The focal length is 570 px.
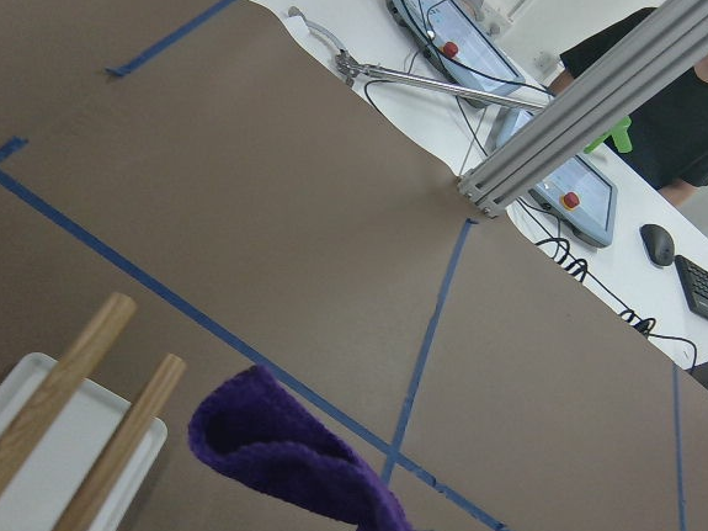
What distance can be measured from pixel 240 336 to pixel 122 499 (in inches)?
5.97

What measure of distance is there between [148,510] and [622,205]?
3.894 ft

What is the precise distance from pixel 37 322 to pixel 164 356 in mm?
90

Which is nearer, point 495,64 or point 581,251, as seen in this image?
point 581,251

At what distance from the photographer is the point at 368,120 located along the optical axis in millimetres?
729

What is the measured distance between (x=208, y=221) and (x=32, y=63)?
203mm

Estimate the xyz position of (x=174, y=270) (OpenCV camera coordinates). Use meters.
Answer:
(-0.150, 0.004, 0.483)

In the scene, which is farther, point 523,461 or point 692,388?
point 692,388

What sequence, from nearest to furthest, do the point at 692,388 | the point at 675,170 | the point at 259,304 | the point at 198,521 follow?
1. the point at 198,521
2. the point at 259,304
3. the point at 692,388
4. the point at 675,170

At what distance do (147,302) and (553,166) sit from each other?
488 mm

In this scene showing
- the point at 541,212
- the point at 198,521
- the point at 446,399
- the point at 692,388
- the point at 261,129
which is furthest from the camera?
the point at 541,212

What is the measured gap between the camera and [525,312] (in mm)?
714

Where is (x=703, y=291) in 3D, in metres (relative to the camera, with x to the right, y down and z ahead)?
(0.773, 0.057, 1.247)

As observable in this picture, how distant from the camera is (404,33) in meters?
1.110

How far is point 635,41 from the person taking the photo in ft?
1.847

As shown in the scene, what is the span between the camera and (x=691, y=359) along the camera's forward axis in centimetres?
109.6

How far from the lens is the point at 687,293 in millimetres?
1220

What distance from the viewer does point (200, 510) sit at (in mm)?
405

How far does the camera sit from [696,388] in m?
0.854

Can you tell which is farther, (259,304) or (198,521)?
(259,304)

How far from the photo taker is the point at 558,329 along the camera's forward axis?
2.414ft

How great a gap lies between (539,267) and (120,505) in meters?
0.591

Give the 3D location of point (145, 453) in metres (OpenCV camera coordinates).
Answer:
(-0.144, 0.131, 0.403)
